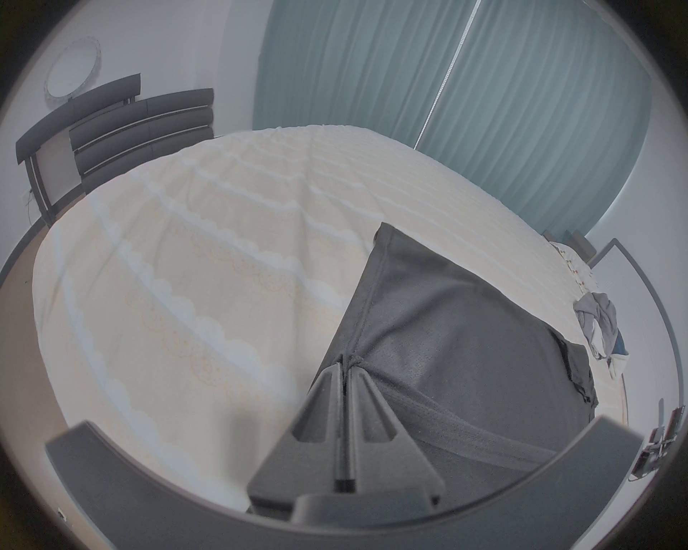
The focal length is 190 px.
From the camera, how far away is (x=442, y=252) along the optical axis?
24.5cm

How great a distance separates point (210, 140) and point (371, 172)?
348mm

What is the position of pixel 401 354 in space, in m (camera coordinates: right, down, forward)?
(0.042, 0.057, 0.125)

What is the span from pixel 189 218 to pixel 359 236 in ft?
0.62

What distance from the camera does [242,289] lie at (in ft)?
0.42

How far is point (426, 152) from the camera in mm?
1184

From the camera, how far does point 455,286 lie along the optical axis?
0.618ft

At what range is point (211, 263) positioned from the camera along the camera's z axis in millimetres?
136

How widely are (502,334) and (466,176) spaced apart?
4.929 ft

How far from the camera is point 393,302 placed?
153 millimetres

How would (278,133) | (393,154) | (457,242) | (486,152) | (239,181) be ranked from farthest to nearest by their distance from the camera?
(486,152), (393,154), (278,133), (457,242), (239,181)

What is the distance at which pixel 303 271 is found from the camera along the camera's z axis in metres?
0.15

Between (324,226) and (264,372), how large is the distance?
156 mm

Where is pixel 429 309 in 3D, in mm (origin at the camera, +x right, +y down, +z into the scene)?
(78, 31, 159)

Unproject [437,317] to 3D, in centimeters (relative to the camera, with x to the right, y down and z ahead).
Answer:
(8.6, 3.8, 15.7)

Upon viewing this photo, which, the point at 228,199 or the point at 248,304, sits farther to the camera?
the point at 228,199

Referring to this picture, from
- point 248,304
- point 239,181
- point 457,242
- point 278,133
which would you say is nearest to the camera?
point 248,304

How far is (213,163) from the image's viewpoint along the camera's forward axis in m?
0.23

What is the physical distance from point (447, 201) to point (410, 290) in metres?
0.38

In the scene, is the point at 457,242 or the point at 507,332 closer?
the point at 507,332

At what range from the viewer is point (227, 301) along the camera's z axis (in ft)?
0.40

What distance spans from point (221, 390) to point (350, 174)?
37.1 cm

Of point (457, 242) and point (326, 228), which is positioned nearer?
point (326, 228)
